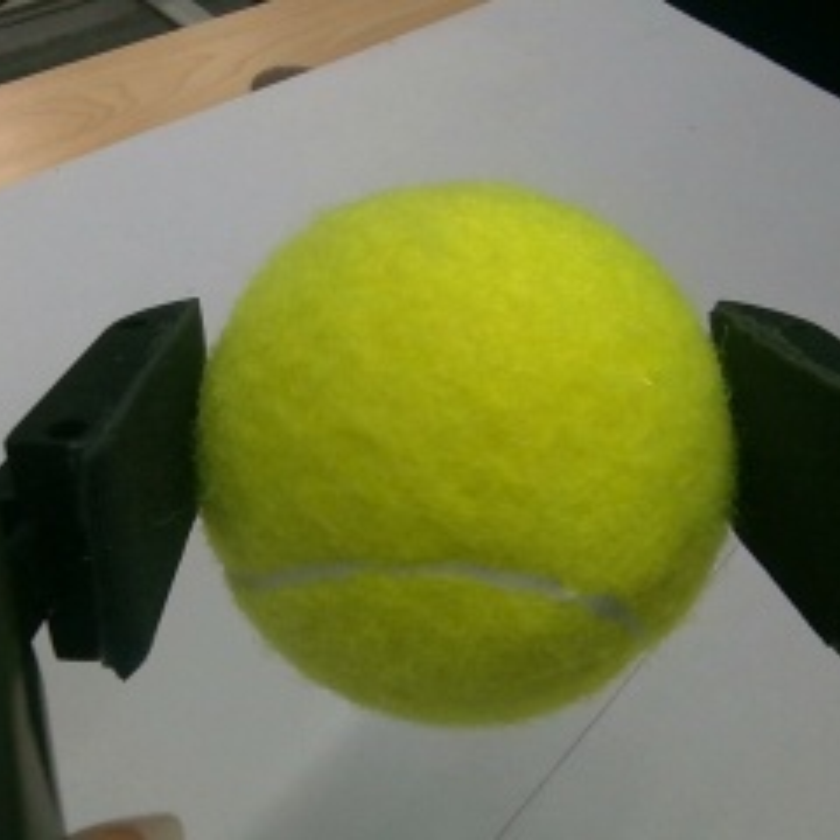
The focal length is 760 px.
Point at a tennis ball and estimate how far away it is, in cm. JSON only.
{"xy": [463, 421], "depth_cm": 7.1}
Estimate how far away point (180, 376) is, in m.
0.096
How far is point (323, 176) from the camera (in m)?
0.342
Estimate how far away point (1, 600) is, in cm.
6.3
